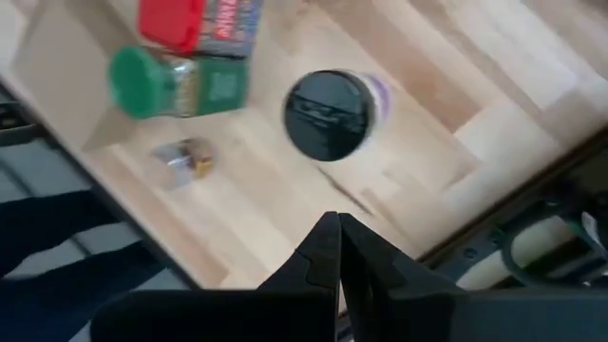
**Question:** The green-lidded jar near <165, 84> width? Use inches. Answer in a sentence.
**Answer:** Side to side, the width of the green-lidded jar near <165, 84> is about 1.5 in.

**Question:** How big is the green-lidded jar near <165, 84> along its longest side? Use inches. Answer in a sentence.
**Answer:** The maximum extent of the green-lidded jar near <165, 84> is roughly 4.2 in.

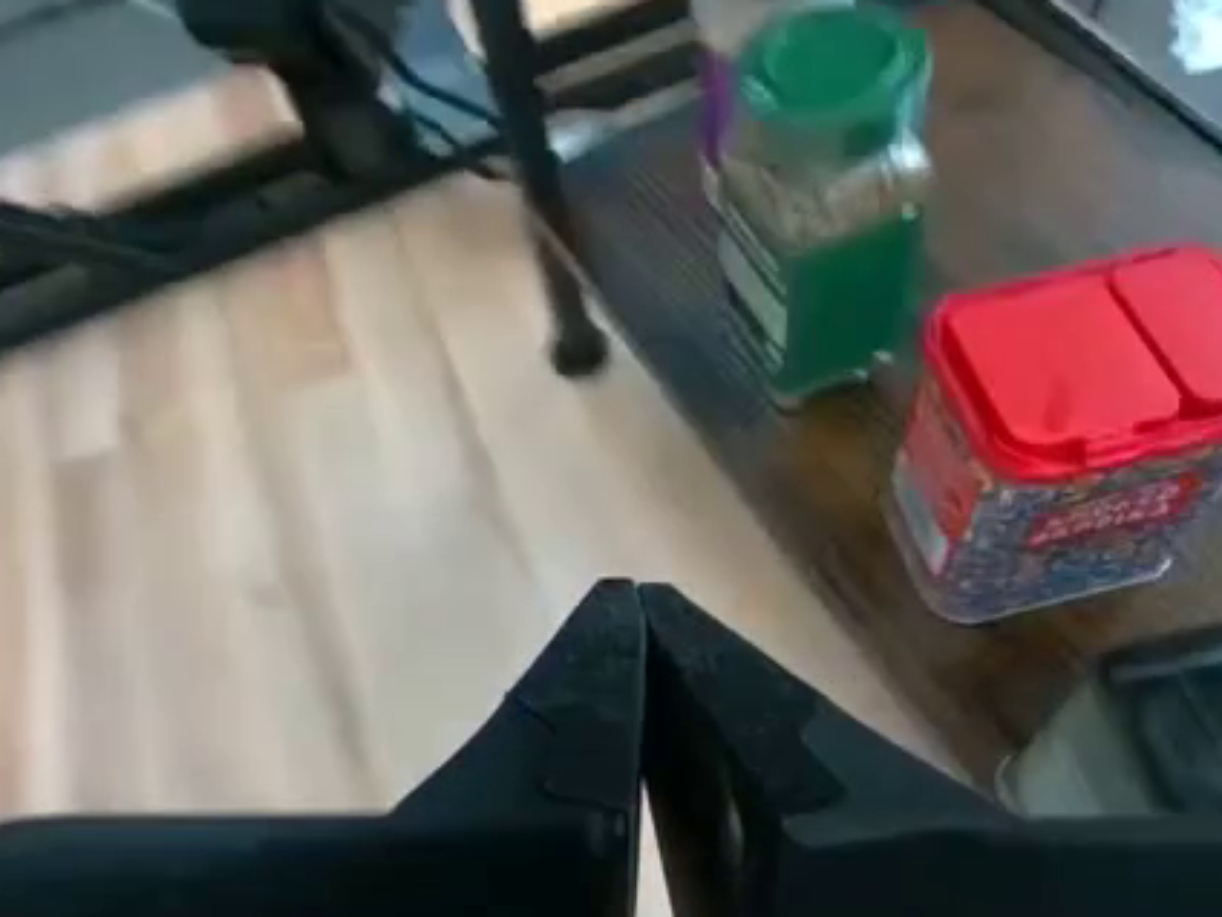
**Question:** The green-lidded spice jar width? Use inches. Answer in a sentence.
**Answer:** Side to side, the width of the green-lidded spice jar is about 2.0 in.

**Question:** How big is the green-lidded spice jar along its longest side? Use inches. Answer in a sentence.
**Answer:** The maximum extent of the green-lidded spice jar is roughly 4.1 in.

